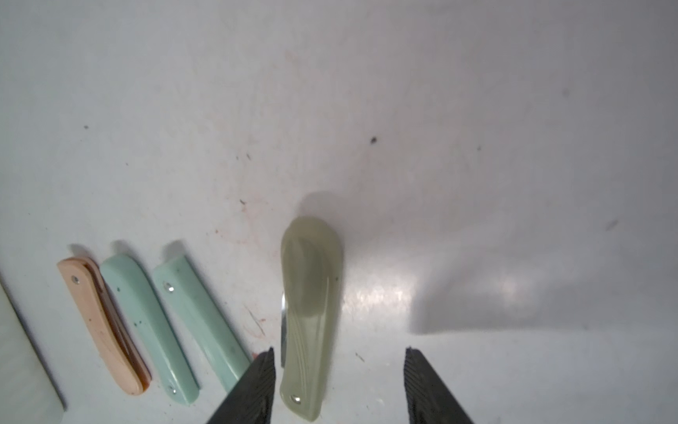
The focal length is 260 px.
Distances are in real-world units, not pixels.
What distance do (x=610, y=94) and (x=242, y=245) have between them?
126mm

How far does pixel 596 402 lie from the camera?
3.52 inches

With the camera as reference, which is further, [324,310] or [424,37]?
[324,310]

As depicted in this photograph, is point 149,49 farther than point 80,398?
No

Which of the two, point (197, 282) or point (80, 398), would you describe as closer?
point (197, 282)

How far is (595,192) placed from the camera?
0.070m

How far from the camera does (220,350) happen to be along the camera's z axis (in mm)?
133

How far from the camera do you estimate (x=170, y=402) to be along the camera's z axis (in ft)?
0.627

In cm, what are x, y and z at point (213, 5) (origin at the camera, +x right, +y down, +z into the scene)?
(-4.0, -6.2, 8.5)

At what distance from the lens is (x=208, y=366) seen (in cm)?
15.9

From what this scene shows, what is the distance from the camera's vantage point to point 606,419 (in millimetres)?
90

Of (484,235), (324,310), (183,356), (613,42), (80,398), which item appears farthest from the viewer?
(80,398)

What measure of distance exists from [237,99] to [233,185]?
31 millimetres

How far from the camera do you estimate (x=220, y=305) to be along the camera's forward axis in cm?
13.5

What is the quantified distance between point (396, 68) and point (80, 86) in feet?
0.445

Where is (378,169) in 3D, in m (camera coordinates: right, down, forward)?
(0.013, -0.013, 0.086)

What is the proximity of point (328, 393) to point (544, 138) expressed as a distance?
0.134m

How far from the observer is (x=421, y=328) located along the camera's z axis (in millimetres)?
101

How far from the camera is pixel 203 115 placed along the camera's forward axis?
100 millimetres

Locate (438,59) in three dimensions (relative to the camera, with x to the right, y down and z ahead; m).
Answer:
(0.027, -0.038, 0.071)

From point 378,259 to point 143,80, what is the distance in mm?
112

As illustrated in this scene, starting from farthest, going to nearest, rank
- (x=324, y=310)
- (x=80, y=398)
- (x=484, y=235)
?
1. (x=80, y=398)
2. (x=324, y=310)
3. (x=484, y=235)
